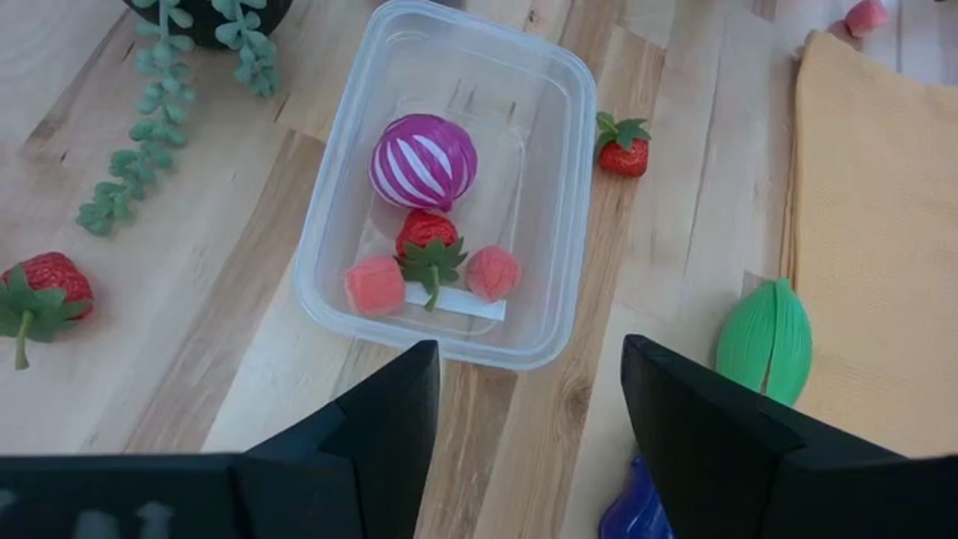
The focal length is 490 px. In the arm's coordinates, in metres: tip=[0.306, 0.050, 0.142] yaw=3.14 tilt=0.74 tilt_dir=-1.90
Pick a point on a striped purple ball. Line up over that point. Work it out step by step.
Striped purple ball: at (424, 162)
Going straight down, the gripper lands at: (424, 408)
Gap right in the image ≈ -0.013 m
Gap up in the image ≈ 0.104 m
Image right, in the arm's axes = (cos(yaw), sin(yaw)) = (cos(3.14), sin(3.14)) = (-1.000, 0.002)
Image up, in the arm's axes = (-sin(yaw), cos(yaw)) = (-0.002, -1.000)
Move = gap right × image right + gap up × image up = -0.013 × (-1.000, 0.002) + 0.104 × (-0.002, -1.000) = (0.013, -0.104) m
Goal = tip + move = (0.306, 0.050) + (0.013, -0.104) = (0.319, -0.054) m
Distance to move = √(0.013² + (-0.104)²) = 0.105 m
Lined up to begin with (within 0.02 m)? 0.105 ≥ 0.02, so no
